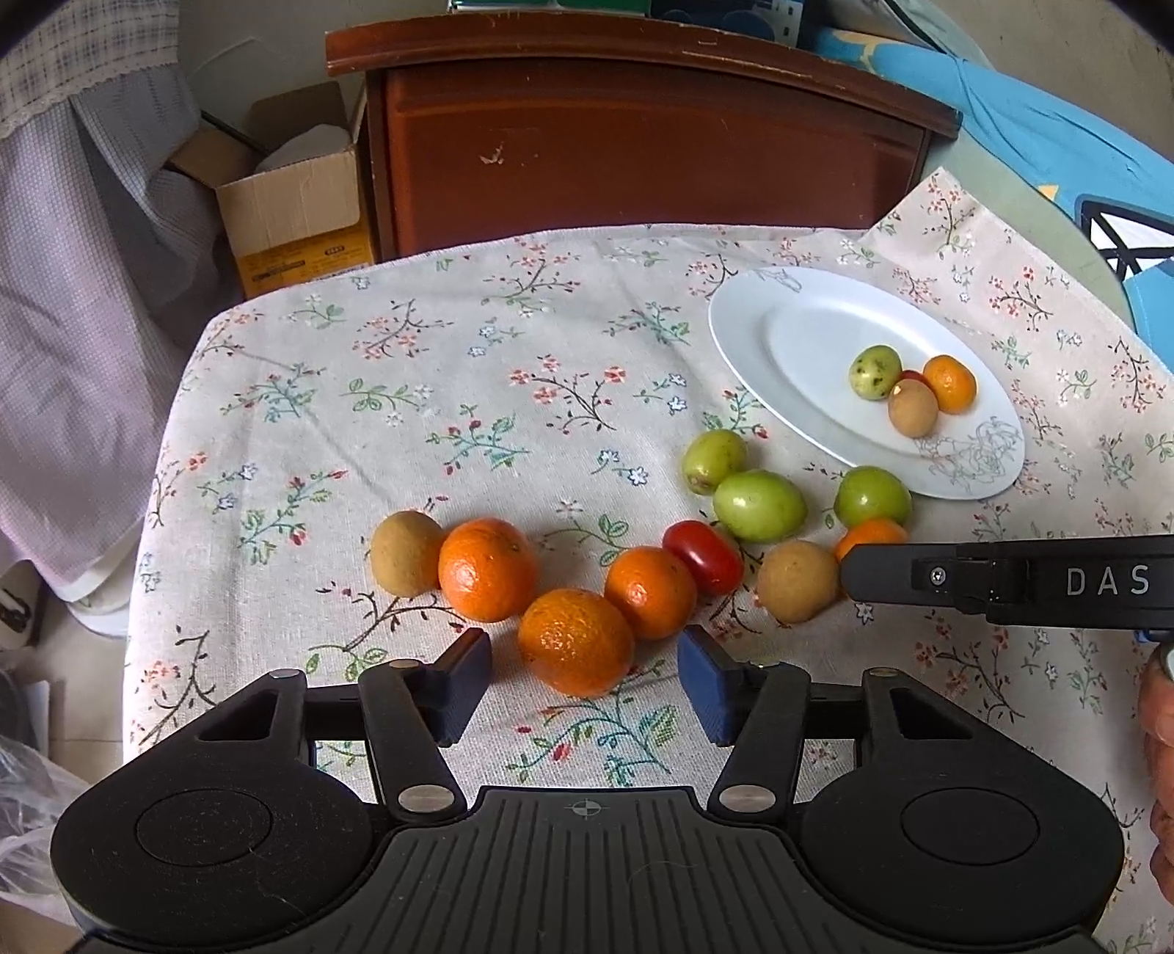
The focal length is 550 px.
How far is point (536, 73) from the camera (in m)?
0.25
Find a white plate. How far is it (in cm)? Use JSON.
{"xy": [815, 344], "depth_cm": 29.0}
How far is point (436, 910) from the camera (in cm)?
4.2
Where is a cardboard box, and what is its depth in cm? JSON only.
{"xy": [293, 197], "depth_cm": 35.0}
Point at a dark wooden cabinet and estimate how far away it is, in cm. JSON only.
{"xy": [638, 132], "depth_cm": 29.6}
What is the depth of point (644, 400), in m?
0.25
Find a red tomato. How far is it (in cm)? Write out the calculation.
Position in the image: (704, 557)
Endpoints: (677, 523), (734, 589)
Size in pixels = sqrt((734 - 677)^2 + (589 - 523)^2) = 87 px
Real size: about 3.0 cm
Distance = focal length * real size / size in pixels = 550 * 3.0 / 87 = 19.0 cm
